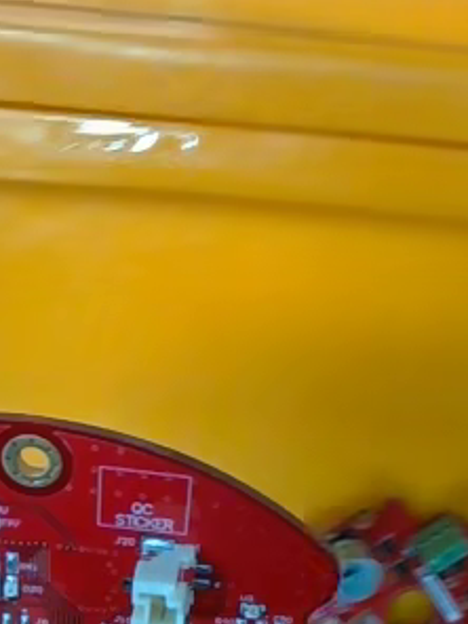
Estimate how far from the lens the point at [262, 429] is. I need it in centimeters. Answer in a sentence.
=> From where the picture was taken, the point at [262, 429] is about 27.2 cm away.
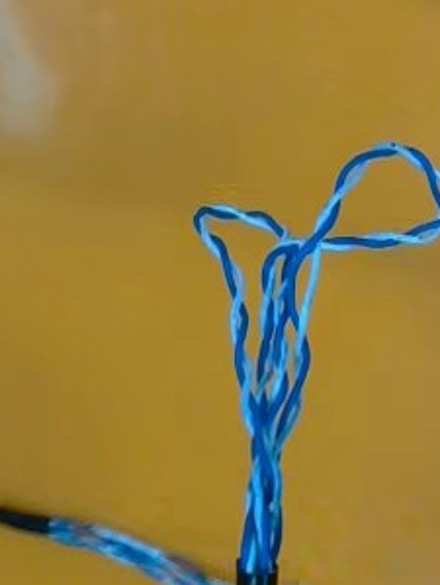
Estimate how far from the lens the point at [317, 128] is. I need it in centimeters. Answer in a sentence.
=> From where the picture was taken, the point at [317, 128] is about 20.4 cm away.
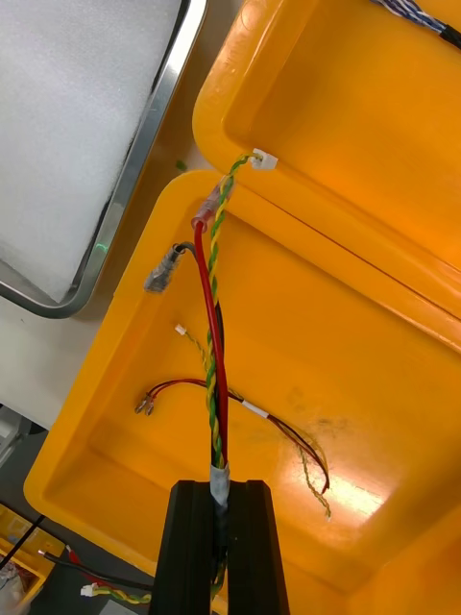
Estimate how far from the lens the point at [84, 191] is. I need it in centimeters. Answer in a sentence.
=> From where the picture was taken, the point at [84, 191] is about 26.9 cm away.
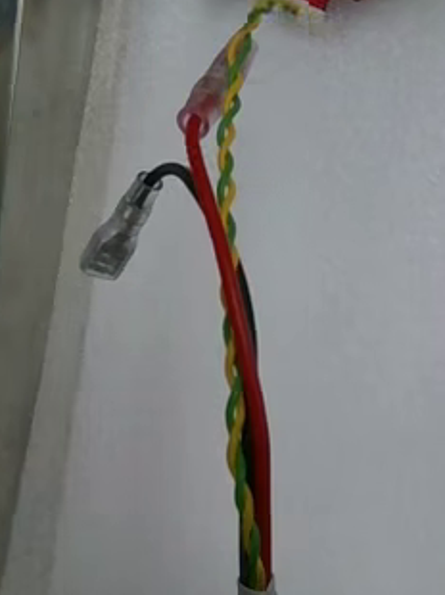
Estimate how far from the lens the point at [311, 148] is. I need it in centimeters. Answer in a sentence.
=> From where the picture was taken, the point at [311, 148] is about 19.5 cm away.
